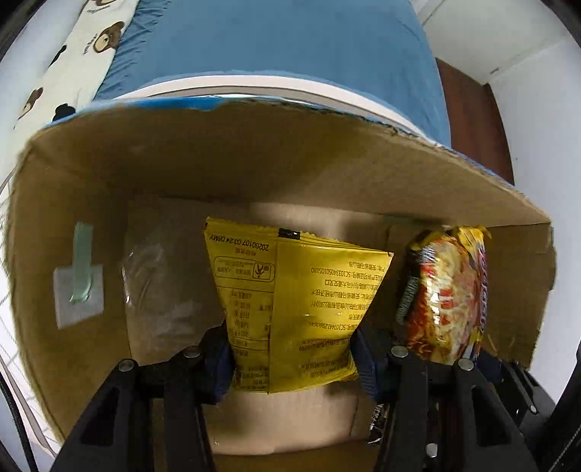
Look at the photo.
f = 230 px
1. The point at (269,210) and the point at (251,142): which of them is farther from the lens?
the point at (269,210)
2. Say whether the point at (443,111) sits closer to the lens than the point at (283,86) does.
no
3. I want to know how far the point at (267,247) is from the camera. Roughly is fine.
~8 cm
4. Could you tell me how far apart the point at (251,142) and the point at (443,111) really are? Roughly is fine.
~81 cm
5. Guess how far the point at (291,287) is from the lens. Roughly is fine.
~9 cm
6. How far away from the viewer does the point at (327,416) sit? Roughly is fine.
~17 cm
